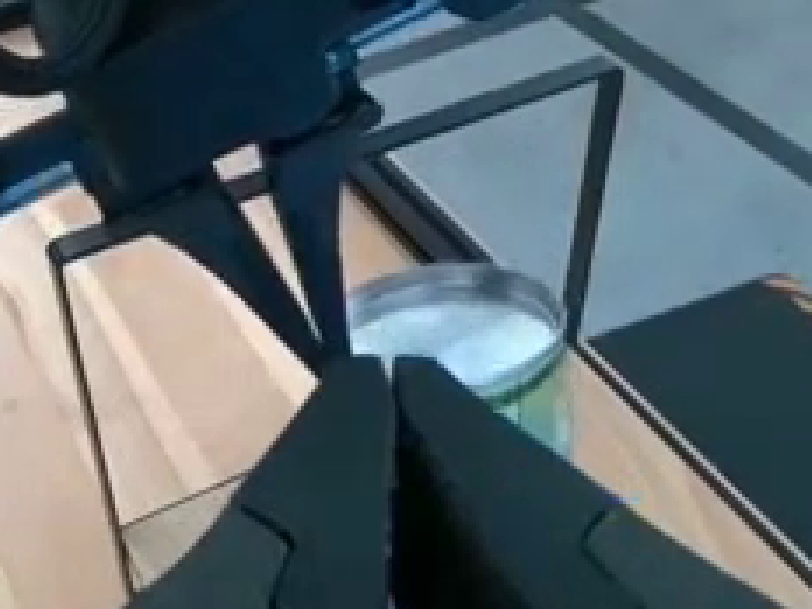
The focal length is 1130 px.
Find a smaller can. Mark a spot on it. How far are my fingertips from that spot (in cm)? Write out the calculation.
Where the fingertips would meet: pixel (378, 415), depth ≈ 10.9 cm
Smaller can: pixel (467, 316), depth ≈ 33.0 cm
Ahead = object depth − fingertip depth = 33.0 − 10.9 = 22.1 cm
Right of the fingertips ≈ 4.7 cm
Down from the fingertips ≈ 0.9 cm
Total distance = √(ahead² + right² + down²) = √(22.1² + 4.7² + 0.9²) = 22.6 cm
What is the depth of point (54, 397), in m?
0.52
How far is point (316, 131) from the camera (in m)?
0.27
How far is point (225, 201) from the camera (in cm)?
27.9
